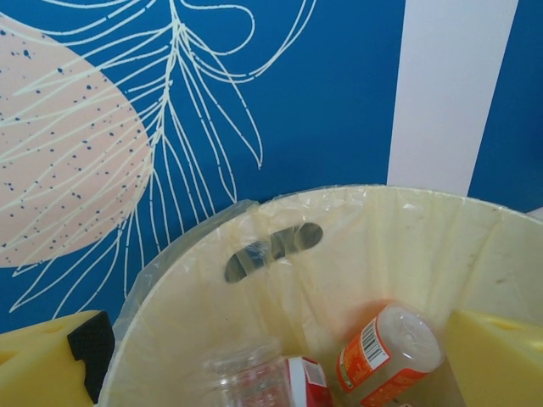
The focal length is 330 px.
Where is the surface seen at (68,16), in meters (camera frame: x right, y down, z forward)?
(-0.118, -0.108, 0.192)

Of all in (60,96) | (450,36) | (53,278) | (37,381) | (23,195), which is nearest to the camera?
(37,381)

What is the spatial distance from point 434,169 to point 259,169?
0.675 feet

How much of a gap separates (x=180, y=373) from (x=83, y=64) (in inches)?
7.85

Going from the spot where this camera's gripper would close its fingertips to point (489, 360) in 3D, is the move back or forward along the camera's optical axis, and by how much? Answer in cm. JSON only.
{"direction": "back", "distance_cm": 1.8}

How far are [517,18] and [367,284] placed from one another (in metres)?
0.280

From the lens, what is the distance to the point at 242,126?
262 millimetres

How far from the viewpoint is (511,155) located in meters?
0.401

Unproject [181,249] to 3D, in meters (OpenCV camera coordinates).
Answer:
(-0.057, 0.029, 0.210)

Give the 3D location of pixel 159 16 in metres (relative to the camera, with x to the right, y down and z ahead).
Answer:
(-0.071, -0.117, 0.207)

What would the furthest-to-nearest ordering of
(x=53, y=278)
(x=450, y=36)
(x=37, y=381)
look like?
(x=450, y=36) → (x=53, y=278) → (x=37, y=381)

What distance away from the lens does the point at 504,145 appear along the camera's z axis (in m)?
0.386

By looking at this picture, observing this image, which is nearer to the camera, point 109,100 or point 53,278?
point 109,100

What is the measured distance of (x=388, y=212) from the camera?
259 millimetres

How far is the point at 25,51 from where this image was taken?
0.631ft

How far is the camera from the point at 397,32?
0.270 meters

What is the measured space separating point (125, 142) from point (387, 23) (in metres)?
0.221

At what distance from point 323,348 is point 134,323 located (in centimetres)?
21.9

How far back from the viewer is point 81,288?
11.04 inches

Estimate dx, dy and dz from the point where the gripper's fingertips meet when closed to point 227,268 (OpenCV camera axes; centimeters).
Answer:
(-3.3, 1.2, 14.6)

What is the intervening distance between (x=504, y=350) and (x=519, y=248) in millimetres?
179

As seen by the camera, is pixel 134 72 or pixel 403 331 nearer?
pixel 134 72

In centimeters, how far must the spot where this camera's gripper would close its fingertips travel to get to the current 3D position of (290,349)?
23.8

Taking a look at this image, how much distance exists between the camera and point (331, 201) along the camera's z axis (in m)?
0.258

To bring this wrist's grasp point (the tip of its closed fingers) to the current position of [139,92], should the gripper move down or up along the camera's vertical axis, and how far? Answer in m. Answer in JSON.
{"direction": "up", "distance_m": 0.109}

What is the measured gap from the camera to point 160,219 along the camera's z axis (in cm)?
27.6

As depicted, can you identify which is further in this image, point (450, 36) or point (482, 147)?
point (482, 147)
